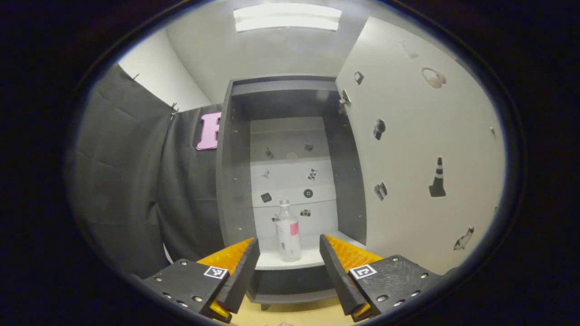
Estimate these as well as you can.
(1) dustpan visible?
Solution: No
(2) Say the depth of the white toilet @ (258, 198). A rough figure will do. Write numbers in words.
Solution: Not visible
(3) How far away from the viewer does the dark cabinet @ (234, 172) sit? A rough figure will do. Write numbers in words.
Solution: Forty centimetres
